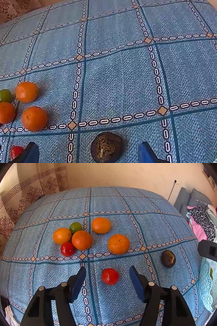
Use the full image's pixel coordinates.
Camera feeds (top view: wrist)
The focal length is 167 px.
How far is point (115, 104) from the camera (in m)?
0.23
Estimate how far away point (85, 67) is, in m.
0.28
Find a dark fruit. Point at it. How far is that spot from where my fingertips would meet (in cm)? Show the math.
Where the fingertips would meet: at (88, 148), depth ≈ 12.9 cm
Dark fruit: at (107, 148), depth ≈ 18.2 cm
Ahead = object depth - fingertip depth = 18.2 - 12.9 = 5.3 cm
Right of the fingertips ≈ 2.2 cm
Down from the fingertips ≈ 1.6 cm
Distance = √(ahead² + right² + down²) = √(5.3² + 2.2² + 1.6²) = 6.0 cm
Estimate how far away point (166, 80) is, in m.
0.22
